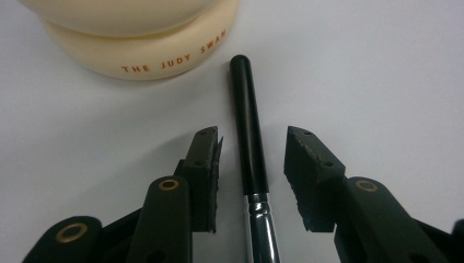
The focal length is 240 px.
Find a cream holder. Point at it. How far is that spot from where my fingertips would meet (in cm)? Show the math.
Where the fingertips would meet: at (252, 147), depth ≈ 11.4 cm
Cream holder: at (157, 56), depth ≈ 10.6 cm
Ahead = object depth − fingertip depth = 10.6 − 11.4 = -0.8 cm
Right of the fingertips ≈ -4.3 cm
Down from the fingertips ≈ -4.1 cm
Distance = √(ahead² + right² + down²) = √((-0.8)² + (-4.3)² + (-4.1)²) = 6.0 cm
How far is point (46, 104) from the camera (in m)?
0.123
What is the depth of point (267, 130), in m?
0.126
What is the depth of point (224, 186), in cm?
11.5
